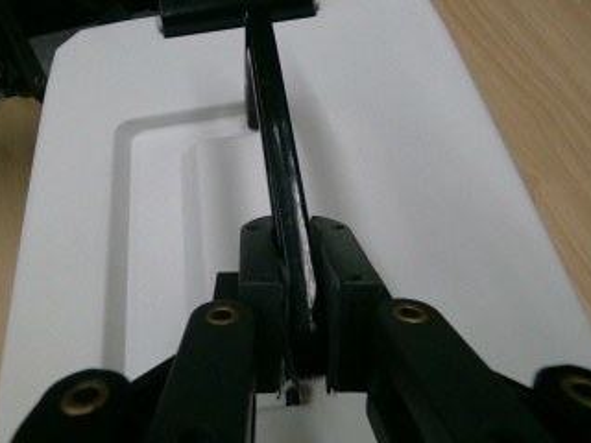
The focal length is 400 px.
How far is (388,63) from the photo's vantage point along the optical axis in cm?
16.8

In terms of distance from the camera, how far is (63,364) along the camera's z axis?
113 millimetres

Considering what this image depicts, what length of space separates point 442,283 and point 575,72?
32.8 centimetres

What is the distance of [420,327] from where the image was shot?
6.7 cm

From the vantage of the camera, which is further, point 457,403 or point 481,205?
point 481,205

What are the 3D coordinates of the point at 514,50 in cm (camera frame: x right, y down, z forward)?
(19.0, -14.9, 36.7)

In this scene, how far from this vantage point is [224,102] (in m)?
0.159

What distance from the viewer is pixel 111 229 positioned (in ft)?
0.443

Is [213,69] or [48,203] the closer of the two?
[48,203]

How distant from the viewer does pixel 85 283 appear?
125 mm

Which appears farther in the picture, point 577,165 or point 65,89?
point 577,165

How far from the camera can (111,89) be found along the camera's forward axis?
0.163 meters

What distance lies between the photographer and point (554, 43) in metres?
0.369

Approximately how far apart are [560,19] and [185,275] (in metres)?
0.421

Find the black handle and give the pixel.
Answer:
(276,167)

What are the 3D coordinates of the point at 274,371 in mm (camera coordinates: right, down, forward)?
(-4, 28, 75)

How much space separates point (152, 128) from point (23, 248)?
6.6cm

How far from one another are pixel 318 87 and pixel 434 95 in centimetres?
4.5
